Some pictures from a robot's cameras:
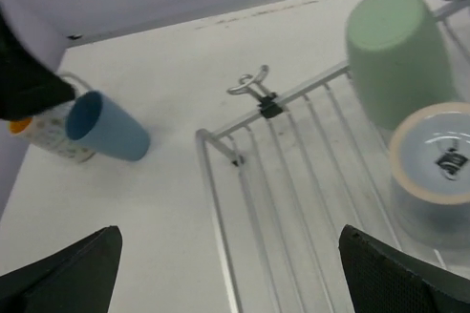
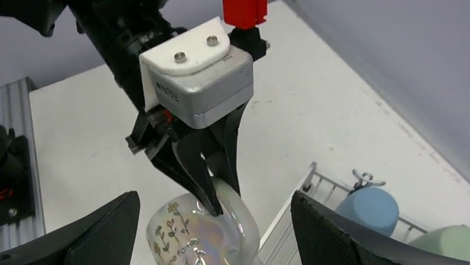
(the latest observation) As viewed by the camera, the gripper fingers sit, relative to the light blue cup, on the left.
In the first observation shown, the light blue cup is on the left.
